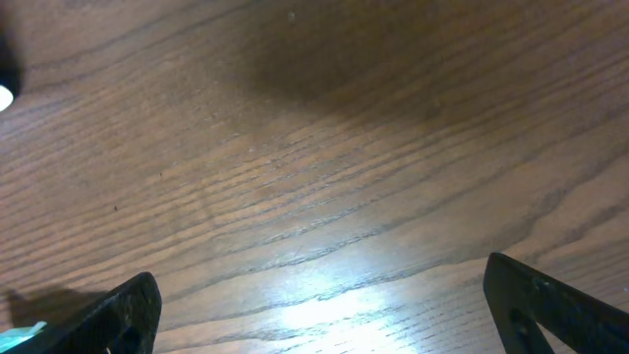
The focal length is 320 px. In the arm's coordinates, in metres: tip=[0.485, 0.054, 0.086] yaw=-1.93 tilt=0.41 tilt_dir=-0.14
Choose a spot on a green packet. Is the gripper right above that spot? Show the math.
Green packet: at (16, 335)
Spot straight below the gripper: (327, 230)
Gap right in the picture ≈ -0.185 m
Gap up in the picture ≈ -0.065 m
Picture right, in the arm's axes = (cos(yaw), sin(yaw)) = (cos(-1.93), sin(-1.93)) = (-0.352, -0.936)
Picture up, in the arm's axes = (-sin(yaw), cos(yaw)) = (0.936, -0.352)
Move = gap right × picture right + gap up × picture up = -0.185 × (-0.352, -0.936) + (-0.065) × (0.936, -0.352) = (0.004, 0.196) m
Goal = tip + move = (0.485, 0.054) + (0.004, 0.196) = (0.489, 0.250) m
Distance to move = √(0.004² + 0.196²) = 0.196 m
Lined up (within 0.02 m)? 0.196 ≥ 0.02, so no
